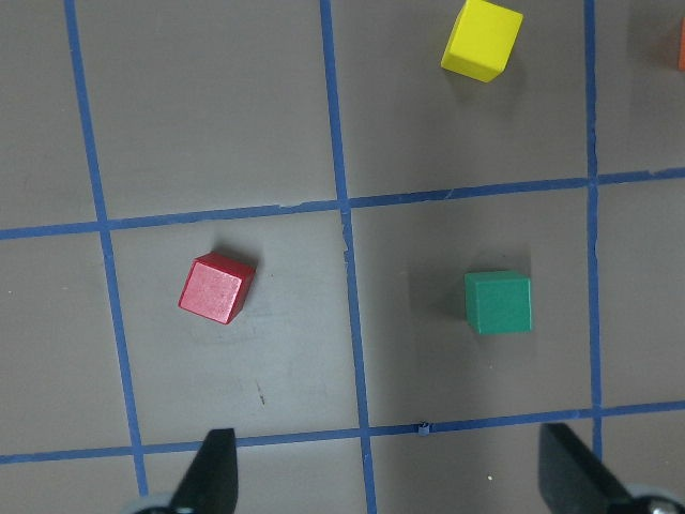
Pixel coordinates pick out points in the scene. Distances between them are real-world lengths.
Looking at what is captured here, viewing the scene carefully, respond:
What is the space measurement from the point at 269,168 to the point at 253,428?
0.871ft

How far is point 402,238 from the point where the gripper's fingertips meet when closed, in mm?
329

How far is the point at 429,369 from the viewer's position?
0.499 m

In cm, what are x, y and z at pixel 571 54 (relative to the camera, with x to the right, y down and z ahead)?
(20.4, -18.4, 45.0)

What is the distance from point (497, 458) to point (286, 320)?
0.262 meters

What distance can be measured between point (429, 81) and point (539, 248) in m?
0.190

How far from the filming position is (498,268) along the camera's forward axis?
48.1 cm

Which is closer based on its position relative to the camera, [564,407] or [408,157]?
[408,157]

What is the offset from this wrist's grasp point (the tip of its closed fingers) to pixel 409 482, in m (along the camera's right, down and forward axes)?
(0.053, 0.179, 0.358)

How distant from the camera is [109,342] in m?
0.498

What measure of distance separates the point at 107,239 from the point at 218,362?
162 mm

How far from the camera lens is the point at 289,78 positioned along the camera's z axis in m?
0.456

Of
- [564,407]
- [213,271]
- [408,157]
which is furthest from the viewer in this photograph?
[564,407]

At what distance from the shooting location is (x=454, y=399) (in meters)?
0.503

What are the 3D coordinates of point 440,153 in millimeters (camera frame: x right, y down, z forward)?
(87, -96, 465)

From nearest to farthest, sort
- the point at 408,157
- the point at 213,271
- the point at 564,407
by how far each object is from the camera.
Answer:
the point at 213,271 < the point at 408,157 < the point at 564,407

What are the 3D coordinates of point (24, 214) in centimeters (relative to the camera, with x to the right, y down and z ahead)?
(-31.3, -4.0, 47.8)

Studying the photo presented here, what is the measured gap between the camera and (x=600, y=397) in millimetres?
502

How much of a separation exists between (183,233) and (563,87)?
0.383 m

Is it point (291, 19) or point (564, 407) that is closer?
point (291, 19)

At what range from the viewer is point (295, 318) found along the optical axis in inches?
19.38

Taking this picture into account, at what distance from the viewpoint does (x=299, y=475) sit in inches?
20.41

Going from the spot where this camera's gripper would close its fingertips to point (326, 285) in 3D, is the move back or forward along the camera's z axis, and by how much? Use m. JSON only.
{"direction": "forward", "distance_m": 0.326}

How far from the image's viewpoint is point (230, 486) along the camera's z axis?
13.9cm

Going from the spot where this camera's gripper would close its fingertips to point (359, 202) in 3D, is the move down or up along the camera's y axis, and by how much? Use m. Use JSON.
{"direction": "up", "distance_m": 0.109}

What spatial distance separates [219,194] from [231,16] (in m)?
0.161

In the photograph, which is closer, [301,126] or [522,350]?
[301,126]
